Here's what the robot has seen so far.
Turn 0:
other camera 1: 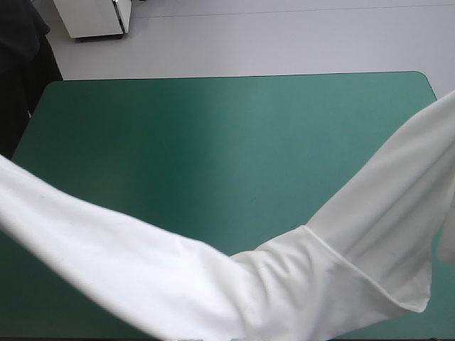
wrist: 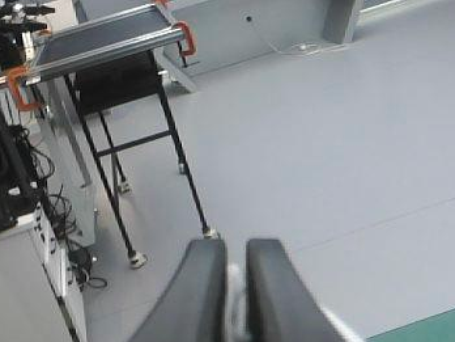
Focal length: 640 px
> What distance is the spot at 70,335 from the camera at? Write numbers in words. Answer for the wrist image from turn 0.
two hundred thirty-six centimetres
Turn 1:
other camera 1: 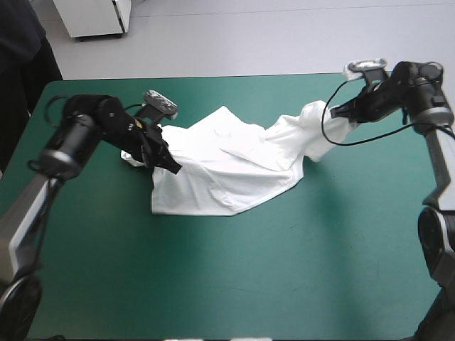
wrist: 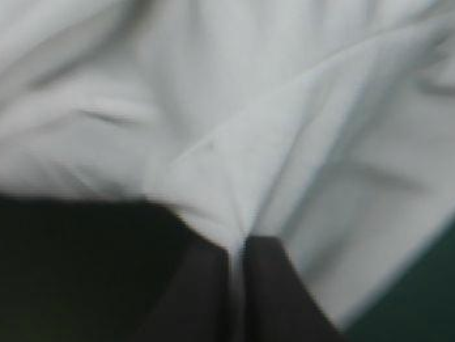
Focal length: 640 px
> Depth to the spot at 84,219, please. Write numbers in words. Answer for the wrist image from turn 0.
two hundred eighty-eight centimetres
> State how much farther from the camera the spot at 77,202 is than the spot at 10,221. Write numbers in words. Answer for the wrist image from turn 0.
sixty-four centimetres
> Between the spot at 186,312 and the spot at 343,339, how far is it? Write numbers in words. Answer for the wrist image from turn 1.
two centimetres
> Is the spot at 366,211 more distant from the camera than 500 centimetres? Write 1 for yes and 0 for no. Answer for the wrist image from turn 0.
0
